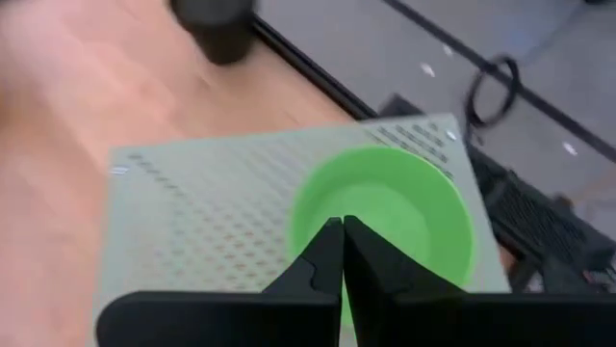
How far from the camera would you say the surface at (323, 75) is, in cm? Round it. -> Depth: 46 cm.
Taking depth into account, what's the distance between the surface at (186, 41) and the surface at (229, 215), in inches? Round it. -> About 15 in, straight-line.
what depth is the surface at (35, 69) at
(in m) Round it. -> Somewhere near 0.49 m.
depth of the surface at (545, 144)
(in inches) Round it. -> It's 54 in away.
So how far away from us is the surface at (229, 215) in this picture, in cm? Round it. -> 26 cm or so.
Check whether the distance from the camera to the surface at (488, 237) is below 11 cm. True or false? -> False
